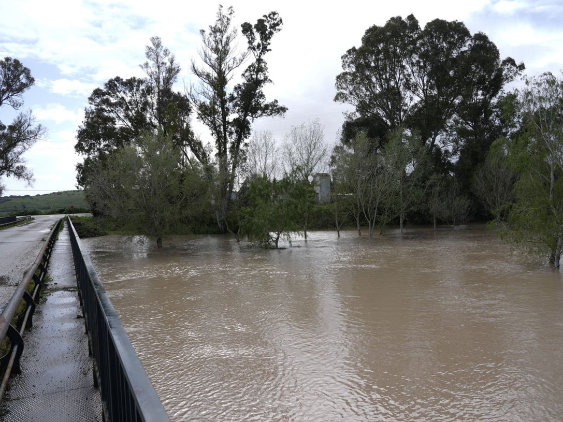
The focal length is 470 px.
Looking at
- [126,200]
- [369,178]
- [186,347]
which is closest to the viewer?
[186,347]

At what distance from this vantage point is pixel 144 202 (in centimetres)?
2166

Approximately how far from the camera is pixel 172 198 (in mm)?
22757

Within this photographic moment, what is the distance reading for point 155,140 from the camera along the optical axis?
856 inches

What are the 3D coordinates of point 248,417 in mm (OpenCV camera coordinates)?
(-382, 2384, 5411)

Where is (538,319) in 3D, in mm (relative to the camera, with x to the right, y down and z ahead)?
(5210, 2195, 9518)

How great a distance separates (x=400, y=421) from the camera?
211 inches

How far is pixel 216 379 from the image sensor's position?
21.2 feet

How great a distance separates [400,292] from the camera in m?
12.3

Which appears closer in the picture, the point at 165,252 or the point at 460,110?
the point at 165,252

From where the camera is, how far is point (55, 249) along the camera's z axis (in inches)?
642

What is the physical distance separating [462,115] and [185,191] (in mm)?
28878

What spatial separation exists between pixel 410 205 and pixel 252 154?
43.5 ft

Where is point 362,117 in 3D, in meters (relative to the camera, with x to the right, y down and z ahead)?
(6.96, -8.03, 40.38)

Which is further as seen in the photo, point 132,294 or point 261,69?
point 261,69

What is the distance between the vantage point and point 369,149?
3660 centimetres

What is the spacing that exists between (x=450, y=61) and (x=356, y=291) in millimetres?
34499

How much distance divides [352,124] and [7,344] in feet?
122

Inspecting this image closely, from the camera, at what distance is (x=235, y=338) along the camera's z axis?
27.3 ft

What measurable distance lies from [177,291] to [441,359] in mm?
7723

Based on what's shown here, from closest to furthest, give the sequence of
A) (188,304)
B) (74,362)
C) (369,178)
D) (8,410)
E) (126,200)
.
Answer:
(8,410) → (74,362) → (188,304) → (126,200) → (369,178)

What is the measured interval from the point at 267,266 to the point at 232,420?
12.2 meters
